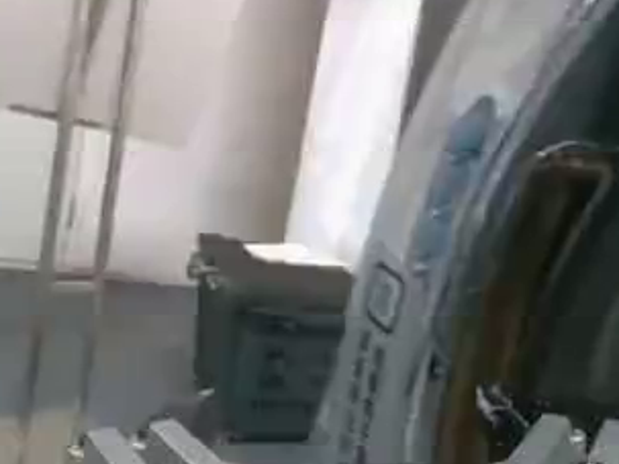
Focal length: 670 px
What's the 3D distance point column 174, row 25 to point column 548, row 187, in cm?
Best guess: 136.3 centimetres.
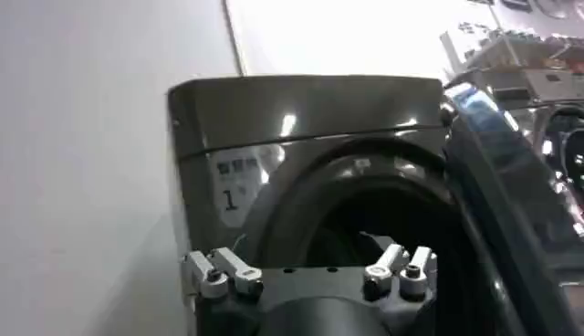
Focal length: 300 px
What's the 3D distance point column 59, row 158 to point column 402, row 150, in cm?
Best guess: 114.5 centimetres.
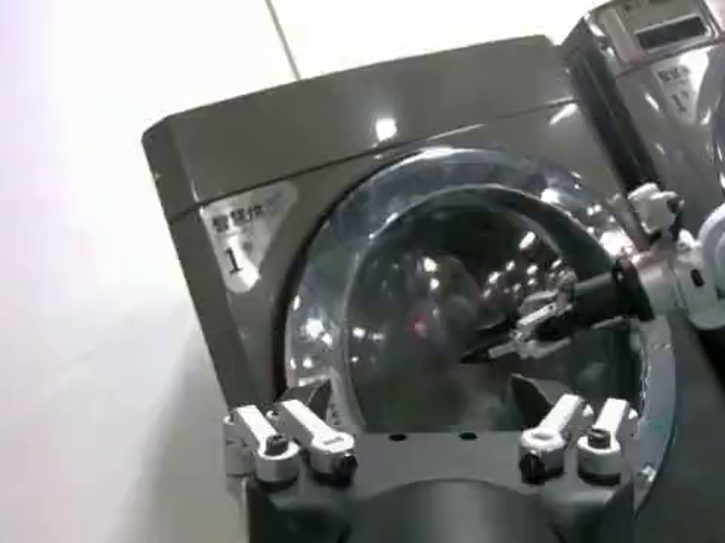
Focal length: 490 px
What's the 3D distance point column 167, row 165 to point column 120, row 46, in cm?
Best guess: 109.6 centimetres.
